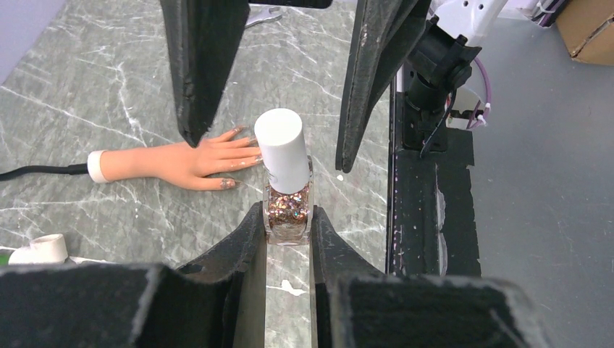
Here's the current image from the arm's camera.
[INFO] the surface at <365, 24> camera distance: 0.086 m
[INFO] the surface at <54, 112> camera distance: 0.538 m
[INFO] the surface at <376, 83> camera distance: 0.100 m
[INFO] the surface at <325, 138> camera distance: 0.513 m
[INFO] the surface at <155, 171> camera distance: 0.454 m
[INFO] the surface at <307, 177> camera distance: 0.115 m
